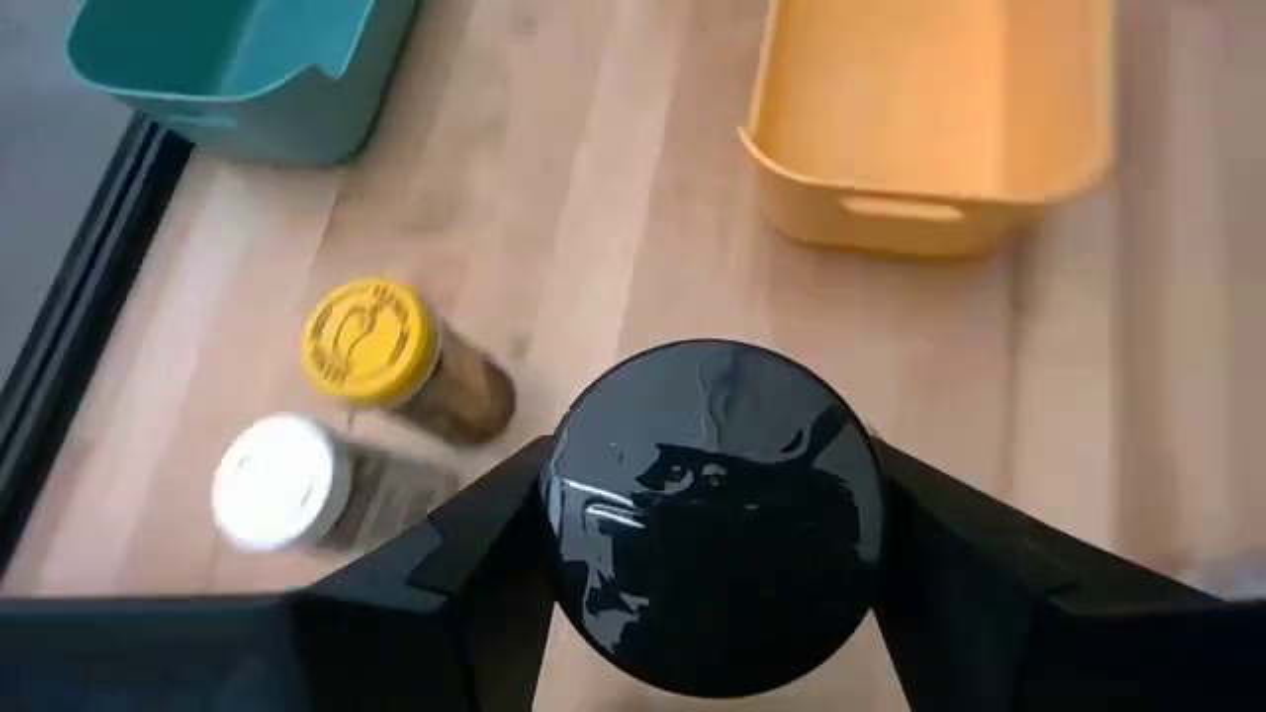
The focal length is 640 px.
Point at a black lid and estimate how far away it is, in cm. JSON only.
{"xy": [715, 519], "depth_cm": 7.8}
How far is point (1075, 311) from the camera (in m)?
0.308
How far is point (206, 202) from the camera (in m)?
0.390
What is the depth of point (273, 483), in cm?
21.8
